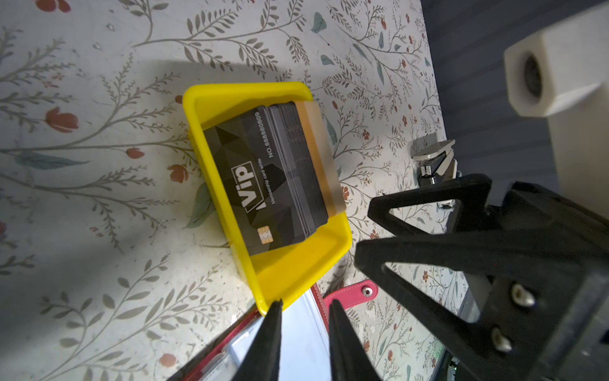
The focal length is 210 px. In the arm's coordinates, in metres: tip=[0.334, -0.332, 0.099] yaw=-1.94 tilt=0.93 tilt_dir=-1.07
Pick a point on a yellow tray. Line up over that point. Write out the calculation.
Yellow tray: at (214, 103)
Spot straight below the gripper: (261, 294)
Offset right in the picture ≈ -0.033 m
Offset up in the picture ≈ 0.101 m
Picture right, in the arm's axes = (cos(yaw), sin(yaw)) = (cos(-1.94), sin(-1.94)) = (-0.361, -0.933)
Picture up, in the arm's axes = (-sin(yaw), cos(yaw)) = (0.933, -0.361)
Move = offset right × picture right + offset up × picture up = -0.033 × (-0.361, -0.933) + 0.101 × (0.933, -0.361) = (0.106, -0.006) m
New position = tip + move = (0.334, -0.332) + (0.106, -0.006) = (0.440, -0.338) m
Distance to move = √(0.106² + (-0.006)²) = 0.106 m
Lined up to begin with (within 0.02 m)? 0.106 ≥ 0.02, so no
